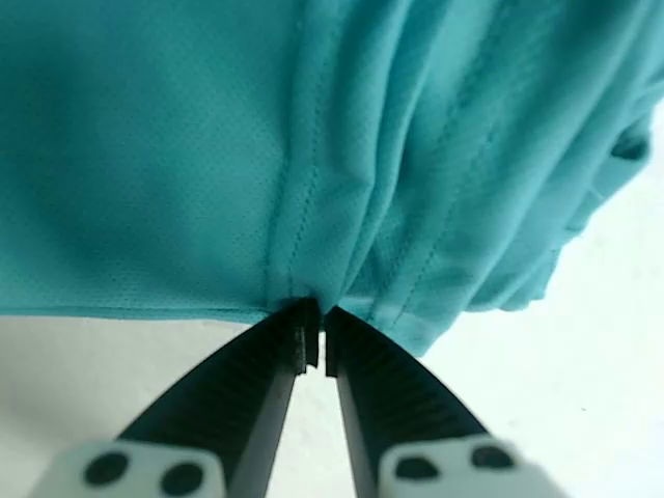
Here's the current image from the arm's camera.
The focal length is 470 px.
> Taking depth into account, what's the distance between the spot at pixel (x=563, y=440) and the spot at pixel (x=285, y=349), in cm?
11.8 cm
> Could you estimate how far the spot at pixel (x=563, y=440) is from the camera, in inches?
6.6 in
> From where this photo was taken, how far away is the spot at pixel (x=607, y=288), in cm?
12.8 cm
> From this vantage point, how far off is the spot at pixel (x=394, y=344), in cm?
11.1 cm
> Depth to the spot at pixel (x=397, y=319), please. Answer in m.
0.134 m
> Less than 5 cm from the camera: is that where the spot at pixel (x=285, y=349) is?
nope
